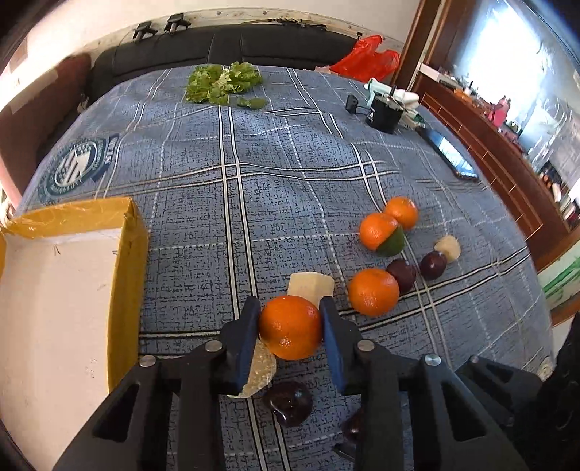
(1) What is the depth value of pixel 336,139?
Solution: 0.250 m
(2) How far back from the lens is pixel 269,239?
Solution: 0.183 m
(3) Which has the lower depth value, pixel 359,213 or pixel 348,372?
Solution: pixel 348,372
(4) i need the depth for pixel 299,98
Solution: 0.368 m
(5) Find the depth of pixel 268,178.
Solution: 0.210 m
